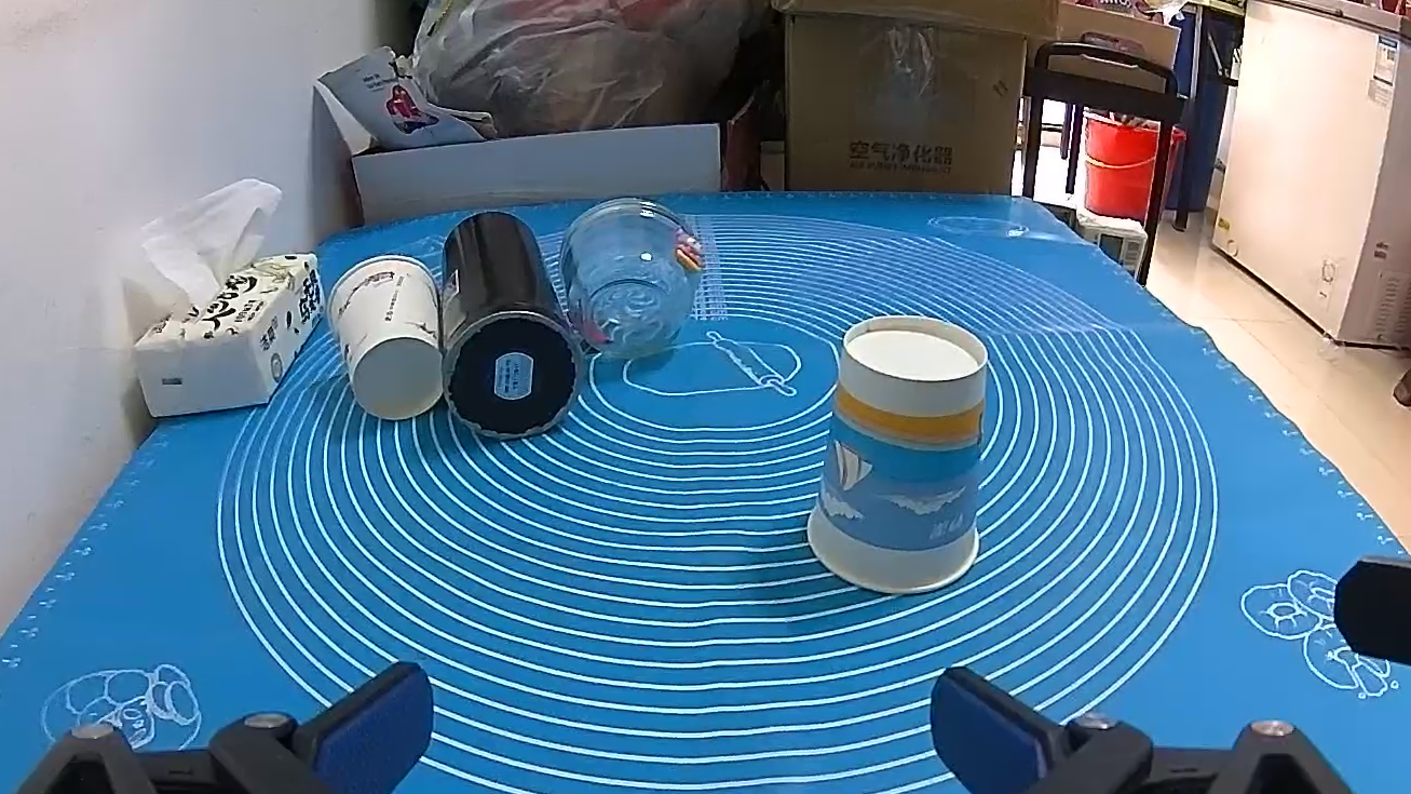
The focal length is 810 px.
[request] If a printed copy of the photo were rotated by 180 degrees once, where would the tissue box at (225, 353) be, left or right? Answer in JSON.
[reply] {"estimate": "right"}
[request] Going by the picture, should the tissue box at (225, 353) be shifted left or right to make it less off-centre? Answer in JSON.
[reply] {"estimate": "right"}
